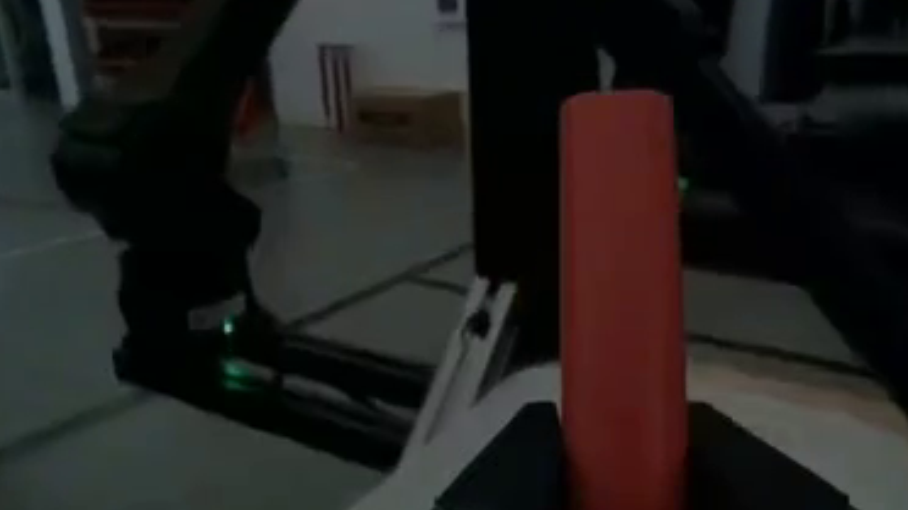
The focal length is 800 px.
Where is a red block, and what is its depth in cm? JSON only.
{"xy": [616, 474], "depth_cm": 8.9}
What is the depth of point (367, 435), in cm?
38.0
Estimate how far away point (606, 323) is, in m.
0.09
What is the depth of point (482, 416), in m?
0.26
